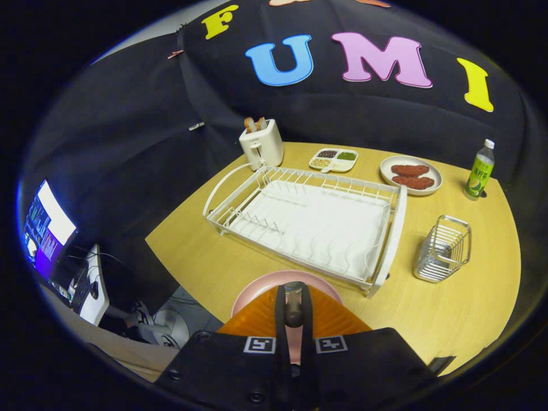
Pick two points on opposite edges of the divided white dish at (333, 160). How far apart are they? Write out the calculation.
Real size ≈ 15.7 cm
Opposite edges: (310, 160), (356, 160)
Size in the image = 356 - 310 = 46 px
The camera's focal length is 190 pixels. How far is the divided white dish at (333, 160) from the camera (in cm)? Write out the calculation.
Depth = focal length * real size / size in the image = 190 * 15.7 / 46 = 64.8 cm
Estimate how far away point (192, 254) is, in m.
0.435
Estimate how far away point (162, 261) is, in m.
0.437
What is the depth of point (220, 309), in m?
0.304
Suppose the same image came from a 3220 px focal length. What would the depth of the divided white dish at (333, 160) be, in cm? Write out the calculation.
Depth = focal length * real size / size in the image = 3220 * 15.7 / 46 = 1099.0 cm
